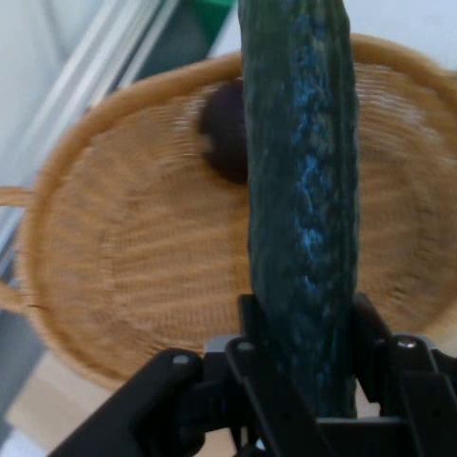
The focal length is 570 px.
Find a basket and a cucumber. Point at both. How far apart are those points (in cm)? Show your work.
Basket: pixel (132, 251), depth ≈ 50.2 cm
Cucumber: pixel (299, 80), depth ≈ 15.7 cm
Difference in the image plane ≈ 10.4 cm
Depth difference = 50.2 - 15.7 = 34.5 cm
Straight-line distance = sqrt(difference in the image plane^2 + depth difference^2) = sqrt(10.4^2 + 34.5^2) = 36.0 cm
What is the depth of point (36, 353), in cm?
57.8
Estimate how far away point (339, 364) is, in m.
0.16
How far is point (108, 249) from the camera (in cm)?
50.2
